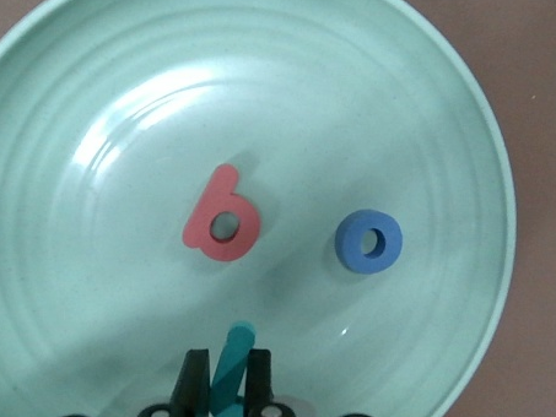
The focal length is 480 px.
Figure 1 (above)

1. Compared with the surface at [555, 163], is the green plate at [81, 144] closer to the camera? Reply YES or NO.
YES
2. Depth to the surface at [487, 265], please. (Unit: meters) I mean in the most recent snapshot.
0.180
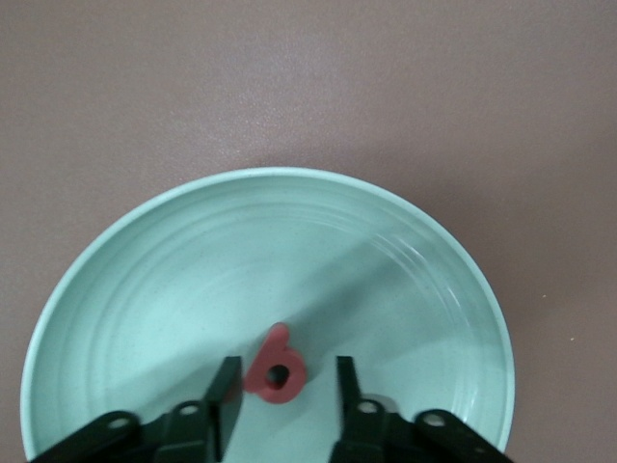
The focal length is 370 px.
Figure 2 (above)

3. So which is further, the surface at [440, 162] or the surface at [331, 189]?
surface at [440, 162]
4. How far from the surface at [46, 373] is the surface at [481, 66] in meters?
0.221
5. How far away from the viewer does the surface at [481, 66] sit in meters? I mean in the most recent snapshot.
0.165
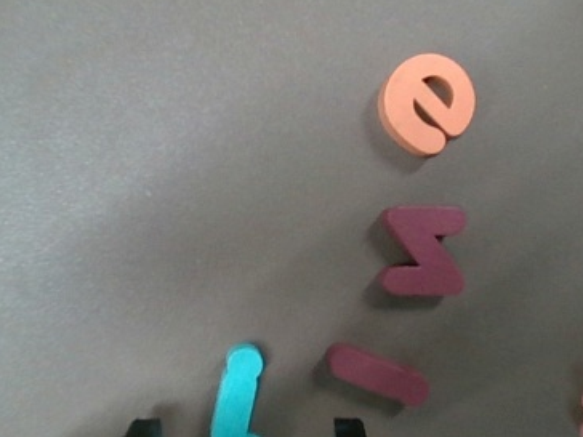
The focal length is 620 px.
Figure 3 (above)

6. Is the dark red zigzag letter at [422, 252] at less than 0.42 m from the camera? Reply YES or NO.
YES
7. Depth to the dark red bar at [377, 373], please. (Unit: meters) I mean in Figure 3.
0.167
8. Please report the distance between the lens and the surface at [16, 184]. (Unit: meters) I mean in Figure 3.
0.161
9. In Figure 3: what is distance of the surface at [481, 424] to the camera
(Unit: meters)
0.178
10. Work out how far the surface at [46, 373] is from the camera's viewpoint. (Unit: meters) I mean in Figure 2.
0.144
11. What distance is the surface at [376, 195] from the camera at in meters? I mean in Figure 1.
0.184
